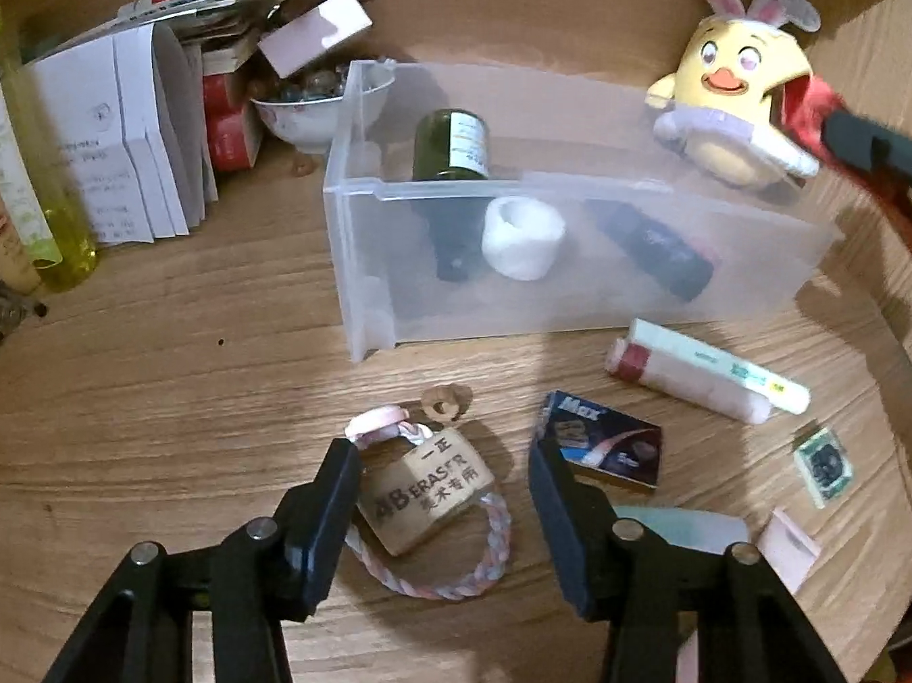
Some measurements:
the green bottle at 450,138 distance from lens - 18.3 cm
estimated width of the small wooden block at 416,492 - 2.2 cm
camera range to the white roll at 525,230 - 12.6 cm
